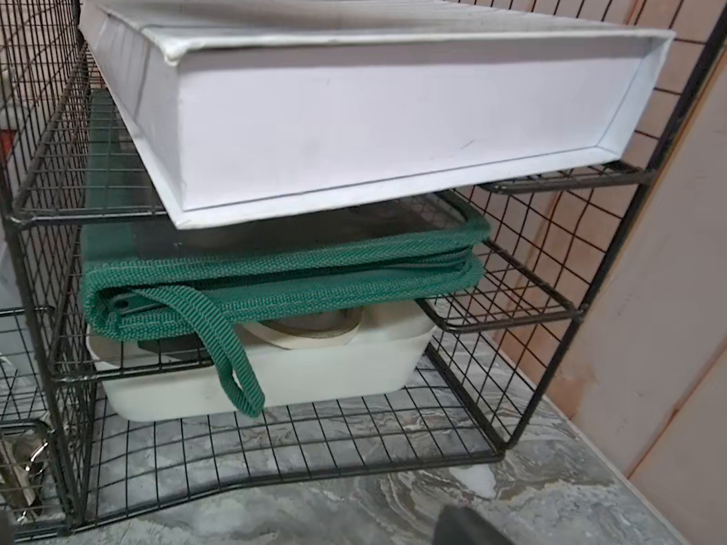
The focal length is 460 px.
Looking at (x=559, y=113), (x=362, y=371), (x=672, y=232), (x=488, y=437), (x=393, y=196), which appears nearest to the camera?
(x=393, y=196)

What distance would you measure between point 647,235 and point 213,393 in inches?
10.55

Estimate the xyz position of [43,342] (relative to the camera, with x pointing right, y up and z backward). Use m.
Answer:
(-0.104, -0.022, -0.130)

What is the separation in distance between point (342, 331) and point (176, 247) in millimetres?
103

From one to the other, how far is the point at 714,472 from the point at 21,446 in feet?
1.173

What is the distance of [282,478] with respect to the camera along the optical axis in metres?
0.234

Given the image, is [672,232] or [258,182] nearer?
[258,182]

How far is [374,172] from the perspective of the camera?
147 mm

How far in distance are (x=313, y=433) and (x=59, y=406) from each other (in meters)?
0.140

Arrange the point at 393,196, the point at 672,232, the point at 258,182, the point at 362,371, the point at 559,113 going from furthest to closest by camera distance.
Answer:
the point at 672,232 → the point at 362,371 → the point at 559,113 → the point at 393,196 → the point at 258,182

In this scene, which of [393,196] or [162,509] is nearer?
[393,196]

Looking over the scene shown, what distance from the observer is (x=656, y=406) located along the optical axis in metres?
0.332

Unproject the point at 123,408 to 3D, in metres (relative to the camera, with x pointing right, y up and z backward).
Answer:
(-0.119, -0.064, -0.209)

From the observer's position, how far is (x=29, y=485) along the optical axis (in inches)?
7.29

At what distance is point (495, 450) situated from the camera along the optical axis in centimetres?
27.7

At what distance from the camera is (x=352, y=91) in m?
0.130

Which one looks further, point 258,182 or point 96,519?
point 96,519

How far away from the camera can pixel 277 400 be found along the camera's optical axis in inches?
9.68

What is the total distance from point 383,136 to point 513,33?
4.4cm

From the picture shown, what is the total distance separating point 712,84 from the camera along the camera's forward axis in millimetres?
296

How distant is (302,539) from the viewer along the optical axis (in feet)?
0.705

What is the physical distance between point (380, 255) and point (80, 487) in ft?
0.536

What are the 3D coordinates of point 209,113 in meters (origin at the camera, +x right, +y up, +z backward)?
(-0.039, 0.037, -0.110)
